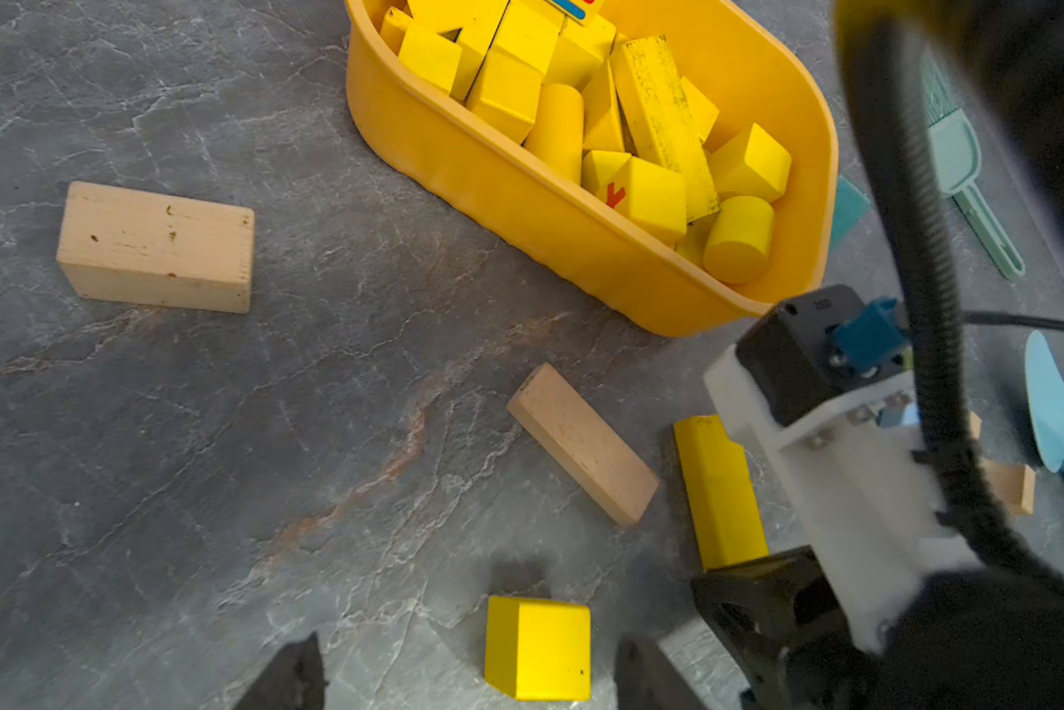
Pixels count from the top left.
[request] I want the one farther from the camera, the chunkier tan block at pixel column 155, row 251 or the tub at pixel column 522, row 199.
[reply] The tub is the more distant one.
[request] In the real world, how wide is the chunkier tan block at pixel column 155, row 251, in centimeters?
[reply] About 3.9 centimeters across.
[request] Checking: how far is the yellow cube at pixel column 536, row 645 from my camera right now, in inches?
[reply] The depth is 7.8 inches.
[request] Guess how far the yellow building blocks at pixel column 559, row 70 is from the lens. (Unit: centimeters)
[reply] Approximately 29.5 centimeters.
